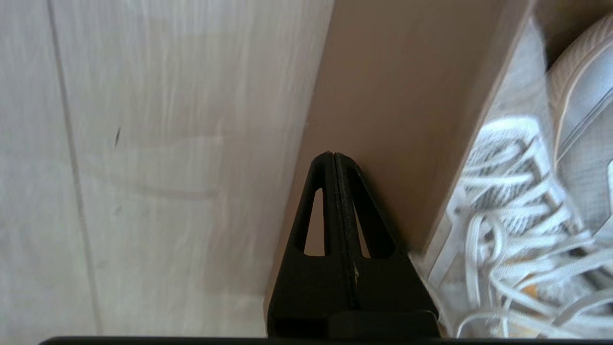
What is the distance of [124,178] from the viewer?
203 mm

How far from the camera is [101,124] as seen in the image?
0.607 ft

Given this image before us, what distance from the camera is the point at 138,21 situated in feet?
0.54

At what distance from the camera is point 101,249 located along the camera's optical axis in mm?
224

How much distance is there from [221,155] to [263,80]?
58 millimetres

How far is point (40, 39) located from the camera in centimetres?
15.9

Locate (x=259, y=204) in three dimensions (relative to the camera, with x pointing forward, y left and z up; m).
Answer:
(0.239, 0.036, -0.021)

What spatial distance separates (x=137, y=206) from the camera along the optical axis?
21.4 centimetres

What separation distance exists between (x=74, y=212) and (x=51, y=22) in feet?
0.39

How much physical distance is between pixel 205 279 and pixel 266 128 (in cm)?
14.3

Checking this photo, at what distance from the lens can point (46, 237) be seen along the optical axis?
0.21 meters

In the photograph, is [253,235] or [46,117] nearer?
[46,117]

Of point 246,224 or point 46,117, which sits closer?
point 46,117

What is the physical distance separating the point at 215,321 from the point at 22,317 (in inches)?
5.77

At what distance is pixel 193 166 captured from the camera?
0.693 feet

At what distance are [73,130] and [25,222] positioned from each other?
79 mm

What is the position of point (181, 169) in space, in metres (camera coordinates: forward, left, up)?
(0.210, 0.085, 0.005)

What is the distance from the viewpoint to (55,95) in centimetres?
17.3

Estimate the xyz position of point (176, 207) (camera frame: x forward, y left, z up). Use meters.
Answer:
(0.222, 0.093, -0.022)

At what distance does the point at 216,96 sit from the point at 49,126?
0.10m
